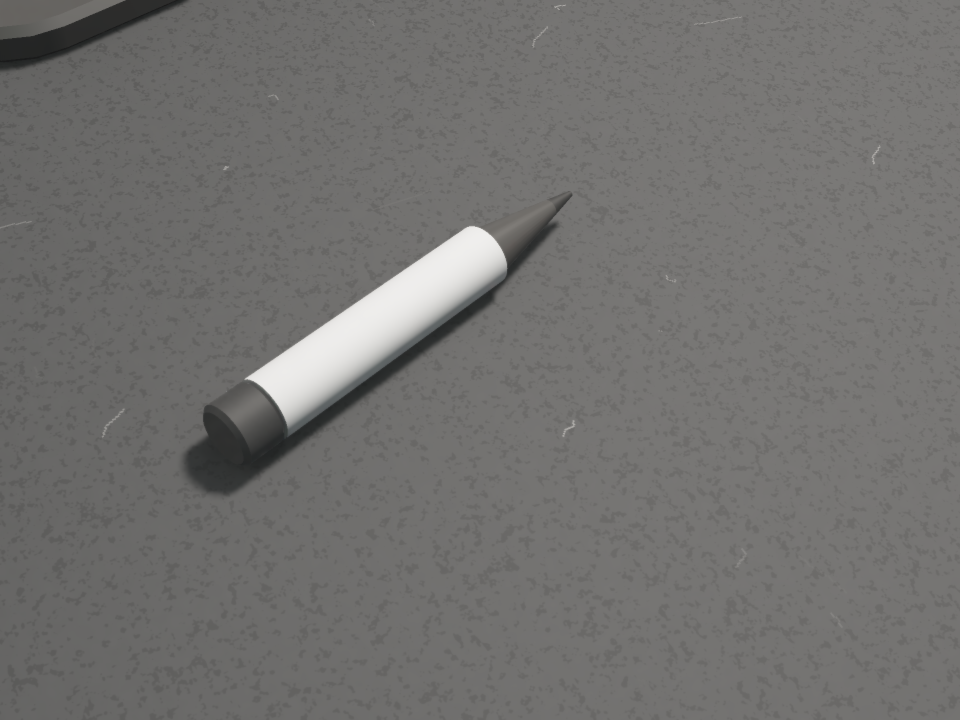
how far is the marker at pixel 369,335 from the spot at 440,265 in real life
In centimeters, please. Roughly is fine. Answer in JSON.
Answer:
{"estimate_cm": 2}
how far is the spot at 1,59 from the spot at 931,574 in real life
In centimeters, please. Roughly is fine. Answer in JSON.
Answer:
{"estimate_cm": 24}
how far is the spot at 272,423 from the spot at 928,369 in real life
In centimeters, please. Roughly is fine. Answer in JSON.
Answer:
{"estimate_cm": 14}
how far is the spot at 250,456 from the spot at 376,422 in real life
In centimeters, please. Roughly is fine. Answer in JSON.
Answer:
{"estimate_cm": 3}
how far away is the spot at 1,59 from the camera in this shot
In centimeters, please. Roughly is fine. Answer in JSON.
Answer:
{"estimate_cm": 31}
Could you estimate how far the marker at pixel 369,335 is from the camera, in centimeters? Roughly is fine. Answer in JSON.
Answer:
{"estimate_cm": 25}
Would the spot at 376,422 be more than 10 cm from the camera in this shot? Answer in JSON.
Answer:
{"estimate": true}
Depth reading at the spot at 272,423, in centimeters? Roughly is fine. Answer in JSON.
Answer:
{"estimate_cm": 24}
